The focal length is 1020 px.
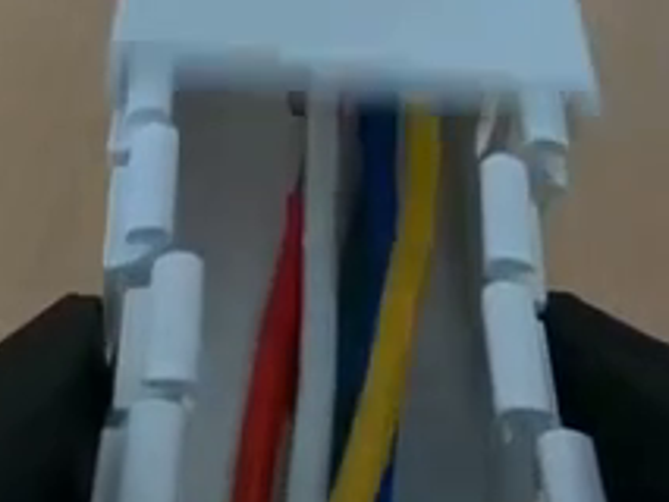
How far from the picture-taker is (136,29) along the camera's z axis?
102mm

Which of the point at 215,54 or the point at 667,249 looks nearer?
the point at 215,54

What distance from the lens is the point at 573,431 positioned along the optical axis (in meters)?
0.09

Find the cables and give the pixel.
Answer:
(350, 374)

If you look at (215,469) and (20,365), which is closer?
(20,365)

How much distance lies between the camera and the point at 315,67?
0.10m

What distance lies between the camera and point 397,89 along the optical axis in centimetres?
10.7

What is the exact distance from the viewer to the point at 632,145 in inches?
6.89

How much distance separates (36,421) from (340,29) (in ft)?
0.17

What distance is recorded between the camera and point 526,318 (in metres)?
0.10

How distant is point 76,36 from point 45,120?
0.02 metres

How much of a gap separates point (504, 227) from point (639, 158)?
0.08m

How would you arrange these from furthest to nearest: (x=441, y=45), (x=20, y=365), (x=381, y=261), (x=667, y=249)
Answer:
(x=667, y=249)
(x=381, y=261)
(x=441, y=45)
(x=20, y=365)

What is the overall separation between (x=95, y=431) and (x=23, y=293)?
0.05 meters

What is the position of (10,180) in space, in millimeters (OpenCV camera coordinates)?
(-49, -11, 151)

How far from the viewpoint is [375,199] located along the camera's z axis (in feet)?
0.46

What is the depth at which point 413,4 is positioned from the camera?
111 millimetres

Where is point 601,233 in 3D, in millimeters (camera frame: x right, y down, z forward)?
(41, -3, 164)
